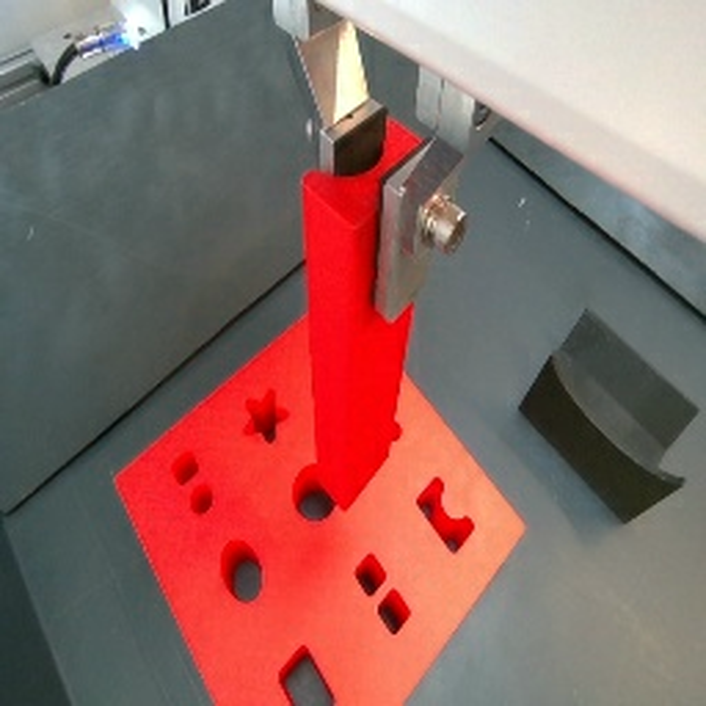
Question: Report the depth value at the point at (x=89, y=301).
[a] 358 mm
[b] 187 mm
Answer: [a] 358 mm

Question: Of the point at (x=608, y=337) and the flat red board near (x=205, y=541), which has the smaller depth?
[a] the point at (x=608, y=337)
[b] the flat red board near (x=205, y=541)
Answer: [b] the flat red board near (x=205, y=541)

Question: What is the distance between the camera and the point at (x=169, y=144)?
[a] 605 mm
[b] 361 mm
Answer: [b] 361 mm

